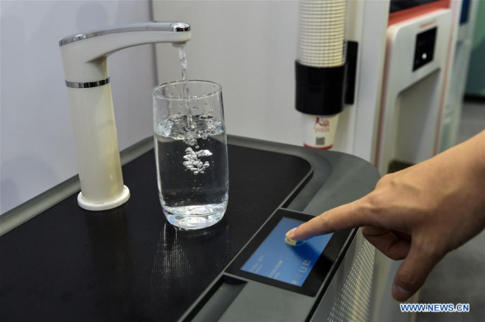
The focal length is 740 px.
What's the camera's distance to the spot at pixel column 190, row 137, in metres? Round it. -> ~0.72 metres
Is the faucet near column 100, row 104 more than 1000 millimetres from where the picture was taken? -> no
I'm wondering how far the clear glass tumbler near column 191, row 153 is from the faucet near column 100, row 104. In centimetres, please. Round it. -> ~11 centimetres
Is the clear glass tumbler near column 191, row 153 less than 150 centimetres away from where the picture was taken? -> yes
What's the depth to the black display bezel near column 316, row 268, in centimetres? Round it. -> ~68 centimetres
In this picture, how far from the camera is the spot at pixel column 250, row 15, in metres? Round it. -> ~1.04 metres
